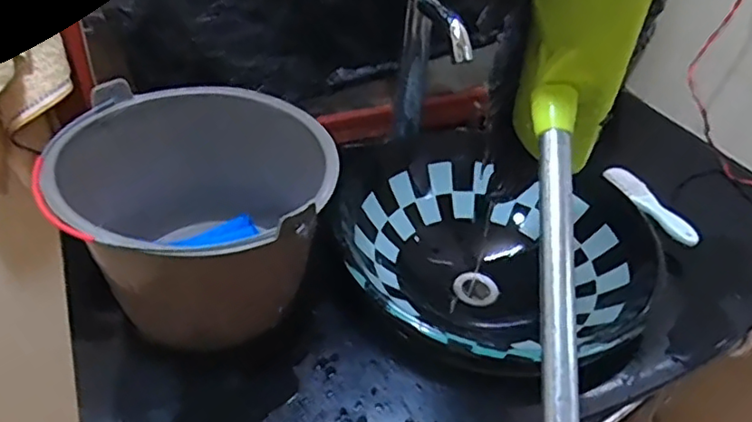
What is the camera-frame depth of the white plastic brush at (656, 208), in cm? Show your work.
Opposite edges: (609, 167), (696, 245)
Physical size across the line of sight: about 15.8 cm
Apparent size = sqrt((696 - 609)^2 + (245 - 167)^2) = 117 px
Focal length: about 620 px
Distance from the camera = focal length * physical size / apparent size = 620 * 15.8 / 117 = 83.7 cm
